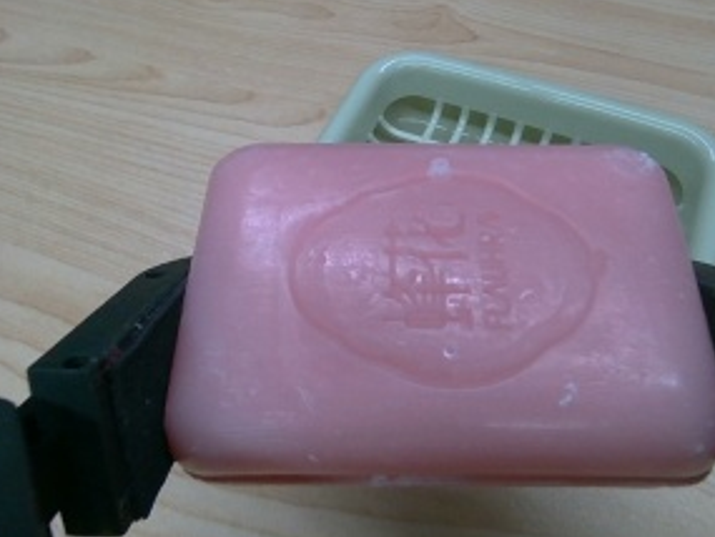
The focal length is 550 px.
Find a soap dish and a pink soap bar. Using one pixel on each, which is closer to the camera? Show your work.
Soap dish: at (427, 96), depth ≈ 19.1 cm
Pink soap bar: at (442, 332), depth ≈ 7.2 cm
Comparison: 7.2 < 19.1
Answer: pink soap bar
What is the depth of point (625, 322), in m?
0.073
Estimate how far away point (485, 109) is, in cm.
18.8
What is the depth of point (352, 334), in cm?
7.2
